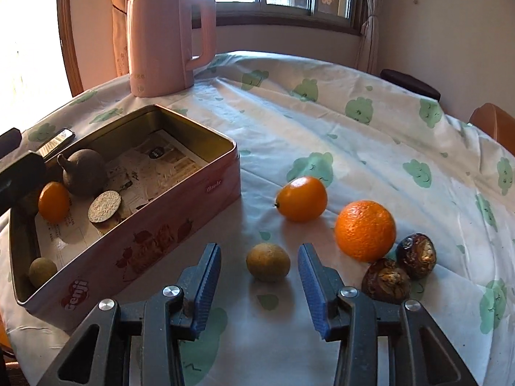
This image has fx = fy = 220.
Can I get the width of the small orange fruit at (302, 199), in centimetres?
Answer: 3.9 cm
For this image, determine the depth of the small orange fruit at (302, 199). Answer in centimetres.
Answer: 15.9 cm
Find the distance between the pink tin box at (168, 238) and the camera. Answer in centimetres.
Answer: 14.1 cm
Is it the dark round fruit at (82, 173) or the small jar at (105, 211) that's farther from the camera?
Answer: the dark round fruit
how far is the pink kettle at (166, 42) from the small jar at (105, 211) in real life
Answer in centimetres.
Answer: 33.3 cm
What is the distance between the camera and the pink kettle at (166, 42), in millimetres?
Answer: 309 mm
